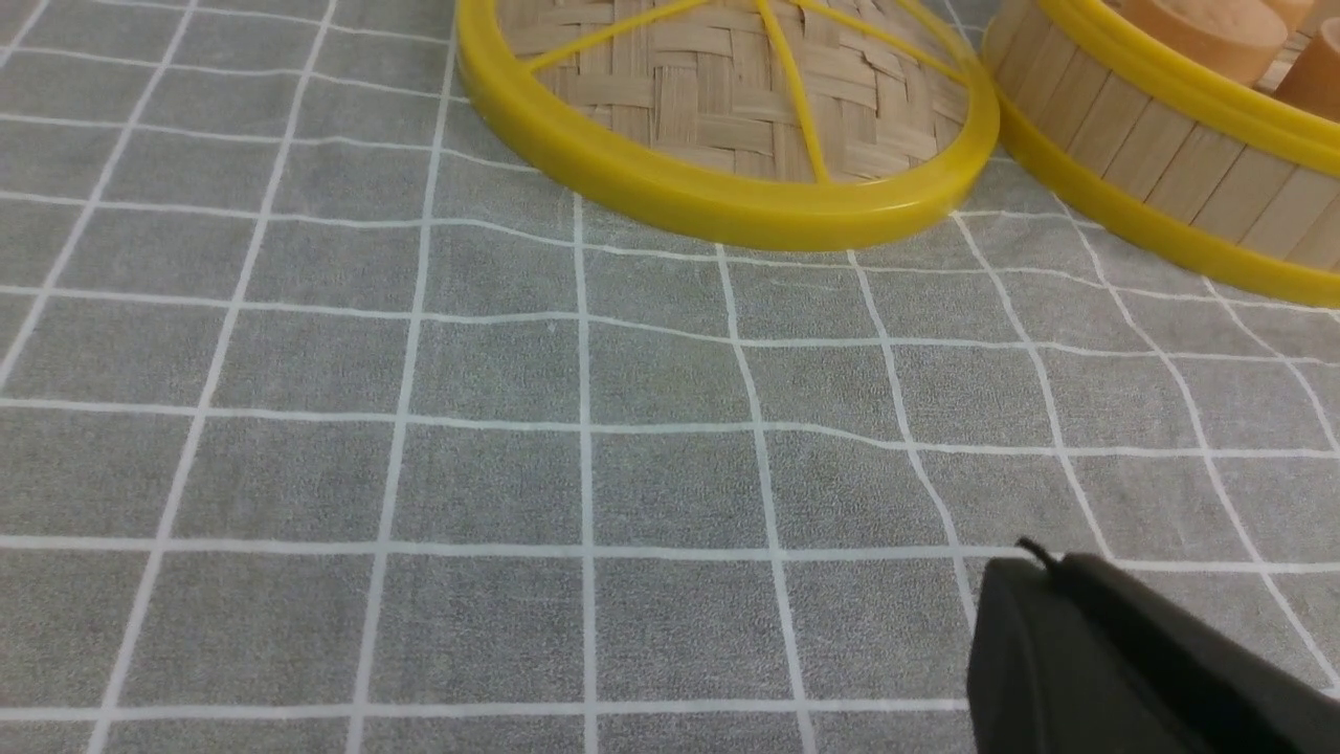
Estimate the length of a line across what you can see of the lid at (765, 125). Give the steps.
Actual size ~ 20.7 cm
Edge pixels: (489, 125), (998, 125)
Apparent size = 998 - 489 = 509 px
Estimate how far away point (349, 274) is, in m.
0.283
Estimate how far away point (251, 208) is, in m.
0.294
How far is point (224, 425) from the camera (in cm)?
24.0
